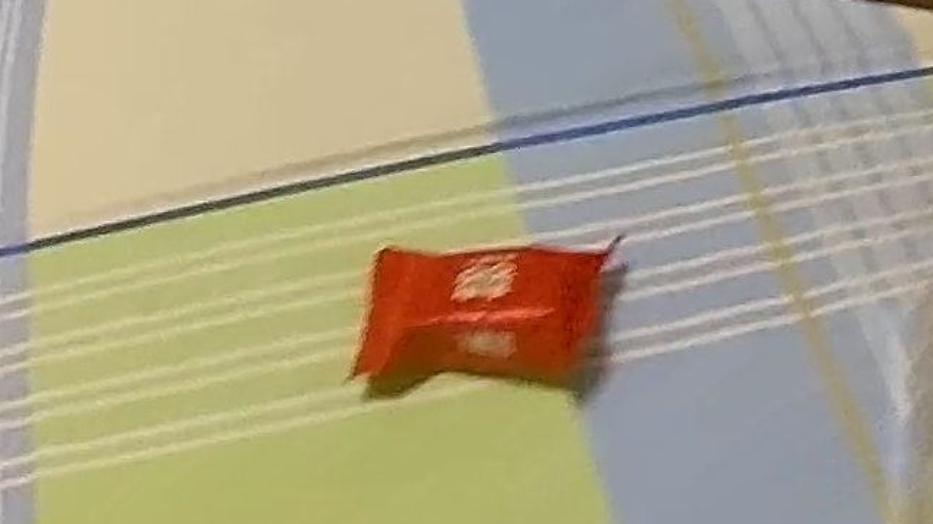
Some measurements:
<question>Can you estimate how wide the red sachet actually is? A rough figure will do. Reply in plain English.</question>
<answer>Edge to edge, the red sachet spans 33 millimetres.</answer>
<question>What size is the red sachet along its longest edge? A rough figure will do. Reply in plain English.</question>
<answer>Judging from the image, the red sachet is about 62 millimetres long.</answer>
